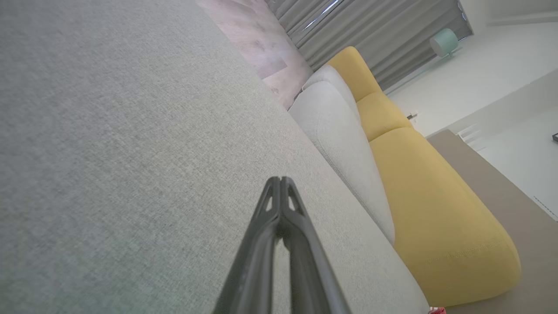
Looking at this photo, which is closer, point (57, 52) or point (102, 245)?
point (102, 245)

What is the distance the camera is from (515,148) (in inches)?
55.16

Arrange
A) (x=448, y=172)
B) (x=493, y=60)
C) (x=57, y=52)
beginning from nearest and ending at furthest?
1. (x=57, y=52)
2. (x=448, y=172)
3. (x=493, y=60)

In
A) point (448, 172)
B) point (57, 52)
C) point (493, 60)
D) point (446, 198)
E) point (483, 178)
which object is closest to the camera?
point (57, 52)

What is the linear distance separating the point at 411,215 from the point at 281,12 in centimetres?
335.5

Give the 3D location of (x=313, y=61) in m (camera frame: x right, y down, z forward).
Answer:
(0.537, -1.647, 3.316)

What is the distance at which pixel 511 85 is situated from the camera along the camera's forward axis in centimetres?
150.5

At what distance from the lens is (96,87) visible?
0.14m

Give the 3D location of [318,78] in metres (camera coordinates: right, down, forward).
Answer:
(0.328, -0.725, 1.746)

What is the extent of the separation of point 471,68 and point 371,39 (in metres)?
1.40

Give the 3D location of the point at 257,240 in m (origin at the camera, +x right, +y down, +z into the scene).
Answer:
(-0.007, 0.023, 0.067)

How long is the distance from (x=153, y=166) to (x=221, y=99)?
125 mm

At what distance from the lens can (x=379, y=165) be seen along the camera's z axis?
51.66 inches

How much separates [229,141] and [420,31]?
12.433 feet

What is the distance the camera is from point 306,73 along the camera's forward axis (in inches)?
111.49

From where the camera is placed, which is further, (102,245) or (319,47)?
(319,47)

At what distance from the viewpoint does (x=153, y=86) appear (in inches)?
6.94

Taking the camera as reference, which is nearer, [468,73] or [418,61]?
[468,73]

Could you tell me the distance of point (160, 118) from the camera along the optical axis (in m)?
0.17

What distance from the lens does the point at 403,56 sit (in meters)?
3.04

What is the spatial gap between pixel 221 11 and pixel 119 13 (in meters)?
1.63

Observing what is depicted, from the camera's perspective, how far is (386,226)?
2.458 feet

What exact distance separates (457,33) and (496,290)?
11.487ft
